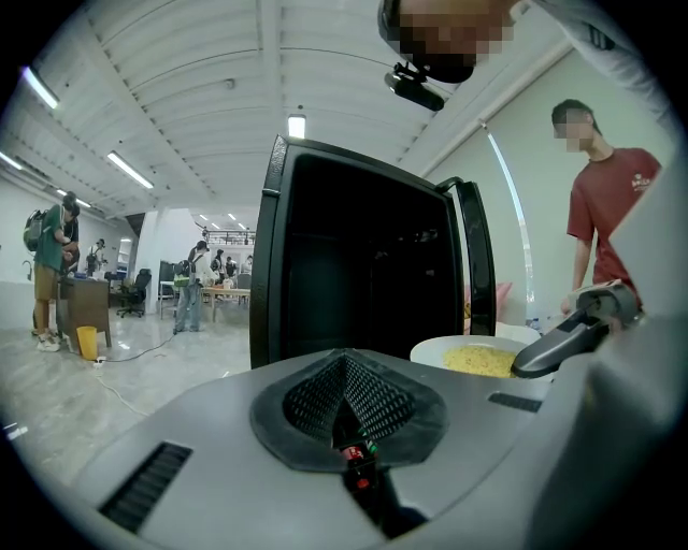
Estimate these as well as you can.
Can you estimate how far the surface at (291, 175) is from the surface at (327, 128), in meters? 2.32
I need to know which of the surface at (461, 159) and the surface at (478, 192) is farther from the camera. surface at (461, 159)
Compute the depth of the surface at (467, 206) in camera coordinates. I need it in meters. 0.27
